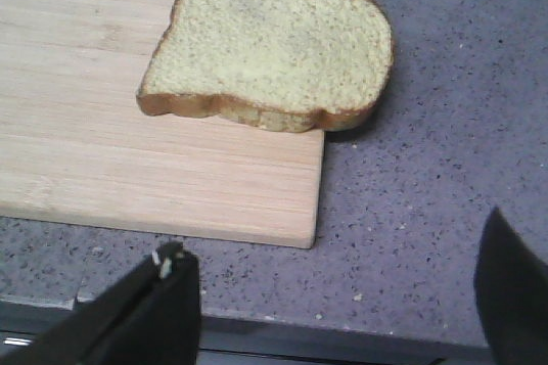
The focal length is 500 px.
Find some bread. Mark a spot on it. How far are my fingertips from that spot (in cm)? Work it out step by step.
Where the fingertips would meet: at (336, 274), depth ≈ 11.7 cm
Bread: at (264, 51), depth ≈ 30.4 cm
Forward = object depth - fingertip depth = 30.4 - 11.7 = 18.7 cm
Right of the fingertips ≈ -3.9 cm
Down from the fingertips ≈ -8.3 cm
Straight-line distance = sqrt(forward^2 + right^2 + down^2) = sqrt(18.7^2 + (-3.9)^2 + (-8.3)^2) = 20.8 cm
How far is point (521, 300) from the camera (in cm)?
9.1
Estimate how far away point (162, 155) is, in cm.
28.1
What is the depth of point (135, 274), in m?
0.095
